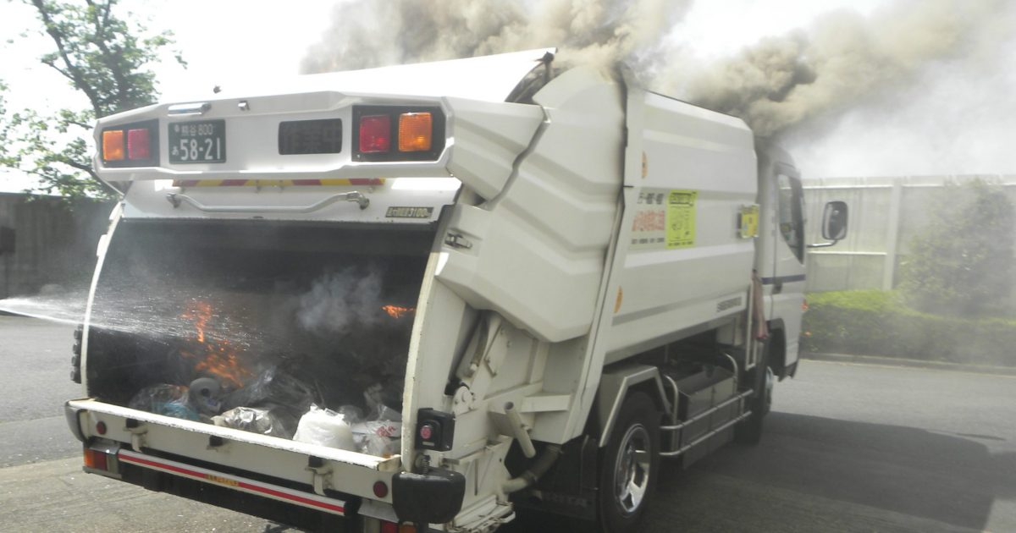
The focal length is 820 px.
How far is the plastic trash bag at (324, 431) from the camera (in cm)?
353.3
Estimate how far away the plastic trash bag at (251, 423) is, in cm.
382.6
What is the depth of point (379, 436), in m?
3.576
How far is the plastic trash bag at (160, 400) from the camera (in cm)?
420.7
